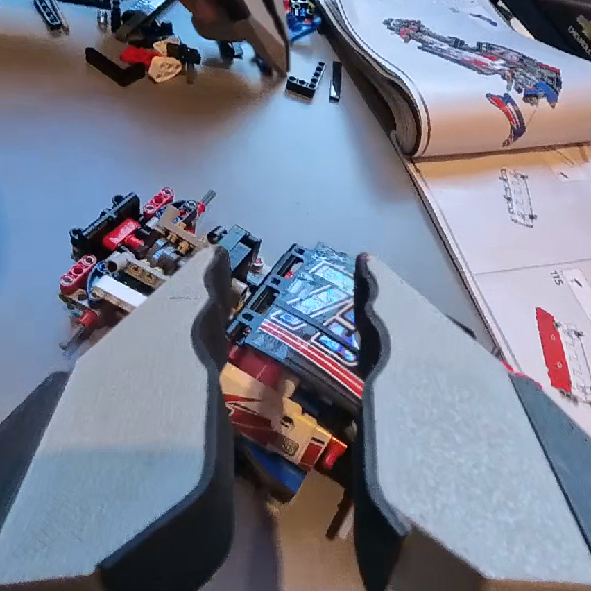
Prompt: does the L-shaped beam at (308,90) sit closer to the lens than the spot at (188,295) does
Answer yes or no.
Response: no

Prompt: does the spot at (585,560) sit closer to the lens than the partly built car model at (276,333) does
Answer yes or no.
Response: yes

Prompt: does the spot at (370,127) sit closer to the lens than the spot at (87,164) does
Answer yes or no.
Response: no

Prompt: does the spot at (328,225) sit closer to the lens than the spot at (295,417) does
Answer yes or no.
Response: no

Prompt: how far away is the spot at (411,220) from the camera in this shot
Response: roughly 39.3 centimetres

